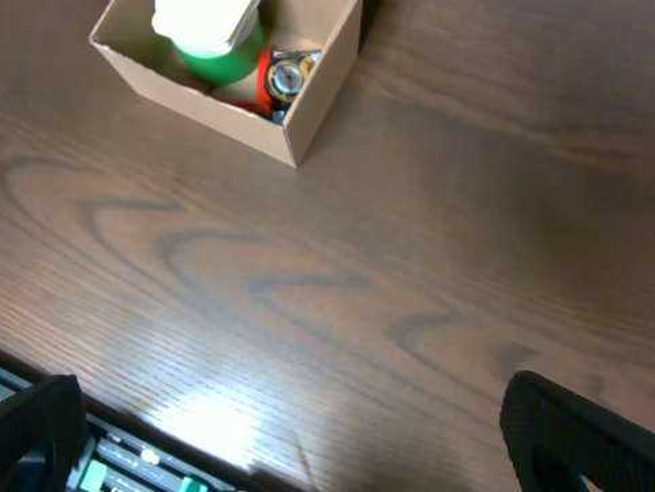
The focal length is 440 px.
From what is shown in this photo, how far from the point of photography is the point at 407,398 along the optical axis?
398mm

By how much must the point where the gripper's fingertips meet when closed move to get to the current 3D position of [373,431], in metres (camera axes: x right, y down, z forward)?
(0.048, 0.128, 0.300)

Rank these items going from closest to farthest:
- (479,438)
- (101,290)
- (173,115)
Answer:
(479,438) < (101,290) < (173,115)

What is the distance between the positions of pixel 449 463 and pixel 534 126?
1.044 feet

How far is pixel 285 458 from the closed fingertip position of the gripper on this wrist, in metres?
0.34

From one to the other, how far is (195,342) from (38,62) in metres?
0.36

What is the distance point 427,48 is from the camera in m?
0.45

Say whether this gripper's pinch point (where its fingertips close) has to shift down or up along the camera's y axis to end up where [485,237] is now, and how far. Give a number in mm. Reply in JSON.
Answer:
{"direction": "up", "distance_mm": 43}

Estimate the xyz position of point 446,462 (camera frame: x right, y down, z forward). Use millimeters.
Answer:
(102, 186, 389)

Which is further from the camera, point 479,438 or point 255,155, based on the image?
point 255,155

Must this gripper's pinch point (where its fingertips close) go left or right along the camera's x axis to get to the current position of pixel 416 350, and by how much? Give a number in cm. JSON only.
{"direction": "right", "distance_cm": 8.8}

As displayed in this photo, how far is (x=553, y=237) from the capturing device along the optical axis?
1.377ft

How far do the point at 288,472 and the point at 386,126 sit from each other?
1.096ft

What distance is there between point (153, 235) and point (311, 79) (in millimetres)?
216

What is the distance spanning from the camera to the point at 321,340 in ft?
1.34

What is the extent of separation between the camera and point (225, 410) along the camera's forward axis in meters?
0.40

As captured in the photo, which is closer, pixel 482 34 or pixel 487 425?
pixel 487 425

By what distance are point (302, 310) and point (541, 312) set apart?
212 mm

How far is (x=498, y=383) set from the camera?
399 millimetres

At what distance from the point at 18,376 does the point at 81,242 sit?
137mm

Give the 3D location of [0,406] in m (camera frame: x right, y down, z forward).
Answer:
(-0.056, 0.028, 0.071)

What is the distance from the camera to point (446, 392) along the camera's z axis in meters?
0.40

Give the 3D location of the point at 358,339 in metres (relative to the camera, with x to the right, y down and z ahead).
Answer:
(0.027, 0.085, 0.407)

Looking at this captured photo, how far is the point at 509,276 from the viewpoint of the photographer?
16.32 inches

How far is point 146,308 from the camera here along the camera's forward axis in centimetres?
41.5

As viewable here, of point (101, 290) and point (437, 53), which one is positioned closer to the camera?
point (101, 290)

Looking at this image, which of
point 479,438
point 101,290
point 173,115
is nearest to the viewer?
point 479,438
